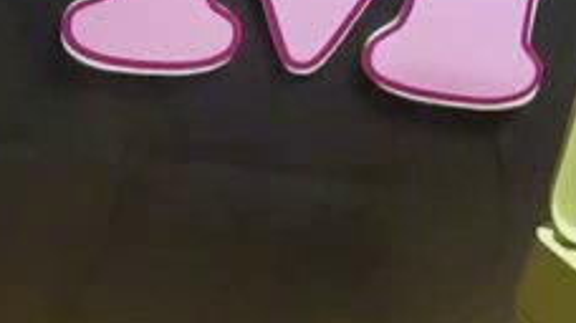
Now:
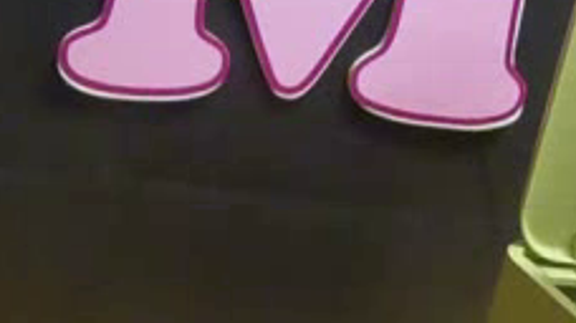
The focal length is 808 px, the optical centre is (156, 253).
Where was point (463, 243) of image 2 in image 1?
[475, 226]
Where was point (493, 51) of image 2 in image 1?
[511, 28]
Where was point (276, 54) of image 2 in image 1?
[289, 27]
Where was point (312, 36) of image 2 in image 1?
[326, 9]
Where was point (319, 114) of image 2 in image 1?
[332, 91]
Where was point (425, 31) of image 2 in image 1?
[442, 6]
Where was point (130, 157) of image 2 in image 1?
[134, 134]
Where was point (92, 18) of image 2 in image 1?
out of view
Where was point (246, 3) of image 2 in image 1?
out of view
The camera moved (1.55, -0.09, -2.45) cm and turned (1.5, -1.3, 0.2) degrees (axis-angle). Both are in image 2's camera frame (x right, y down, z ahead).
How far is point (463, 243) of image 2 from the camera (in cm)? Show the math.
Same point in image 1: (475, 226)
Lens distortion: too large to triangulate
Depth: about 62.3 cm
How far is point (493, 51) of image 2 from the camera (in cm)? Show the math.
Same point in image 1: (511, 28)
Lens distortion: too large to triangulate
Depth: about 55.1 cm
